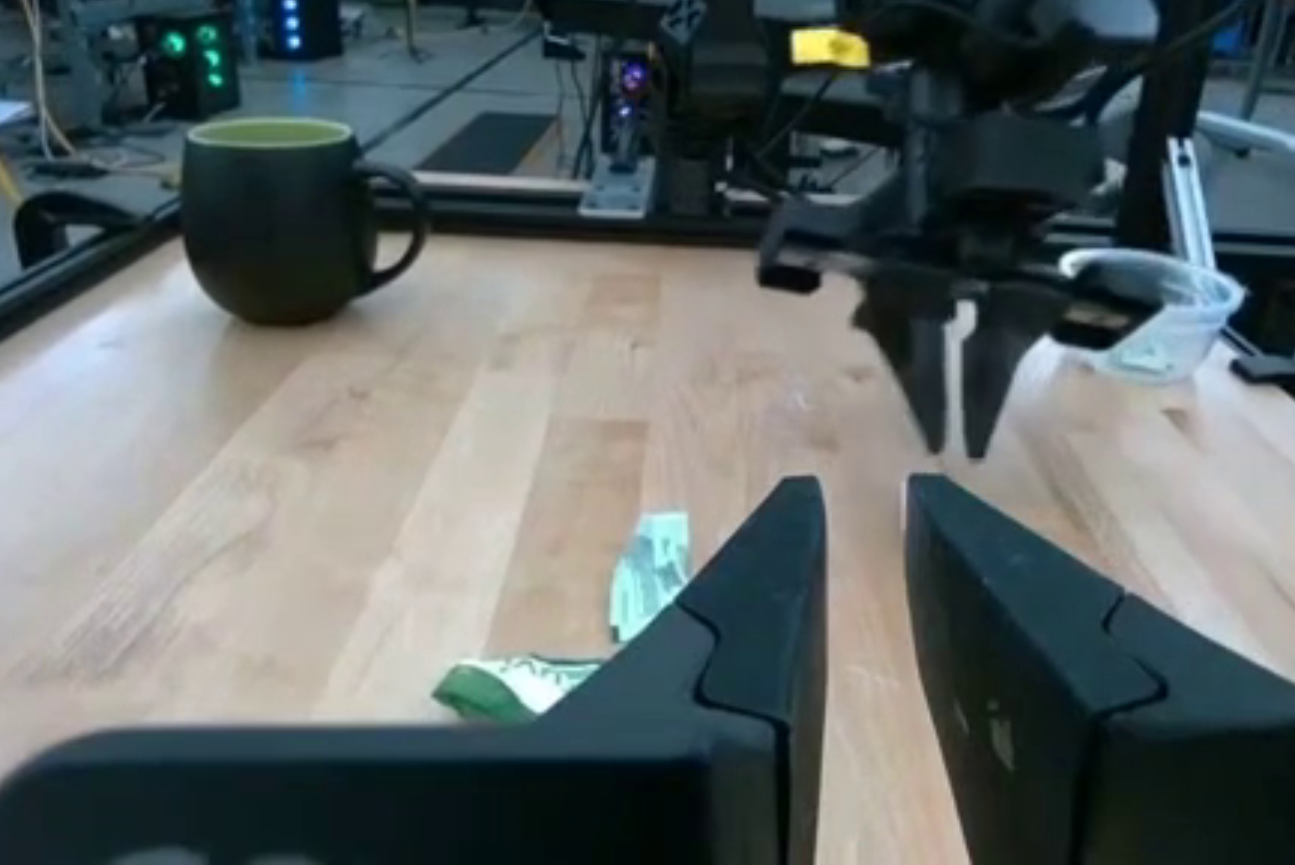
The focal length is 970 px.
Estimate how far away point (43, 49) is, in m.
3.454
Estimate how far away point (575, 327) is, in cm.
58.4
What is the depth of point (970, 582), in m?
0.080
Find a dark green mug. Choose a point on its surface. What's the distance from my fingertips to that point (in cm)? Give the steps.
Where the fingertips would meet: at (857, 505), depth ~ 11.0 cm
Dark green mug: at (276, 202), depth ~ 51.7 cm
Ahead = object depth - fingertip depth = 51.7 - 11.0 = 40.7 cm
Right of the fingertips ~ -27.4 cm
Down from the fingertips ~ -9.1 cm
Straight-line distance = sqrt(ahead**2 + right**2 + down**2) = sqrt(40.7**2 + (-27.4)**2 + (-9.1)**2) = 49.9 cm
